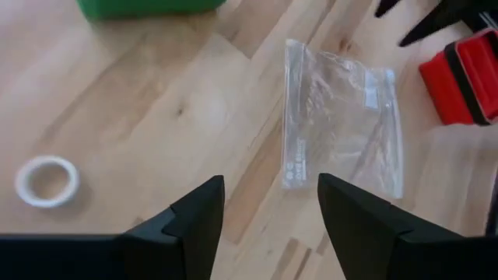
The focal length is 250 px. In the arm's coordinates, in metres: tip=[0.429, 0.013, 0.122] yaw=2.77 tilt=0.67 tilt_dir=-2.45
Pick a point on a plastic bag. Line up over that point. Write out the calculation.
Plastic bag: pixel (341, 123)
Where the gripper would land: (211, 193)
Error right in the image ≈ 0.148 m
Error up in the image ≈ 0.080 m
Image right, in the arm's axes = (cos(yaw), sin(yaw)) = (cos(2.77), sin(2.77)) = (-0.932, 0.363)
Image up, in the arm's axes = (-sin(yaw), cos(yaw)) = (-0.363, -0.932)
Move = error right × image right + error up × image up = 0.148 × (-0.932, 0.363) + 0.080 × (-0.363, -0.932) = (-0.167, -0.021) m
New position = tip + move = (0.429, 0.013) + (-0.167, -0.021) = (0.262, -0.008) m
Distance to move = √((-0.167)² + (-0.021)²) = 0.168 m
Already lined up (within 0.02 m)? 0.168 ≥ 0.02, so no
